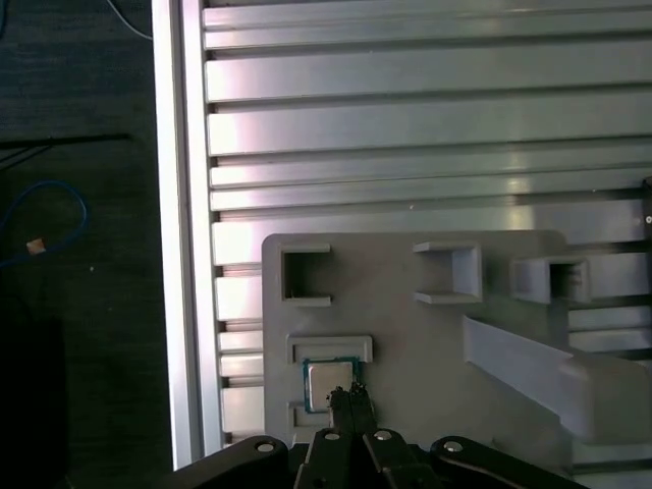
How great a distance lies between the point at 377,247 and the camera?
0.29 m

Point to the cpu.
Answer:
(329, 382)

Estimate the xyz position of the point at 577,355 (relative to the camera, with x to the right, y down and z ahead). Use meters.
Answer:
(0.102, 0.043, 0.162)

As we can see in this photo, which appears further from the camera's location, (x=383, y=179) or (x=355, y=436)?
(x=383, y=179)

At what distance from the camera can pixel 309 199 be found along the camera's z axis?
0.29 metres

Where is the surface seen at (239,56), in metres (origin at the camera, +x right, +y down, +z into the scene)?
(-0.064, -0.144, 0.298)

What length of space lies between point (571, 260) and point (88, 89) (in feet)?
4.34

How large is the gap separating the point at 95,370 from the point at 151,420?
8.29 inches

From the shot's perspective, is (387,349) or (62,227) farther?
(62,227)

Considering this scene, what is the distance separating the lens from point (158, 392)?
43.97 inches

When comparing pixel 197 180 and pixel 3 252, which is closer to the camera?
pixel 197 180

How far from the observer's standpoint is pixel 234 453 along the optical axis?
101 millimetres

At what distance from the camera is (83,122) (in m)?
1.15

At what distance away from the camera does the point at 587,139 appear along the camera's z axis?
0.30 meters

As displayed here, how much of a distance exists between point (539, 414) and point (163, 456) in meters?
1.13

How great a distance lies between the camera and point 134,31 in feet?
3.80

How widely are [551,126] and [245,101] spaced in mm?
228

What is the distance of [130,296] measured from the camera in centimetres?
112.9
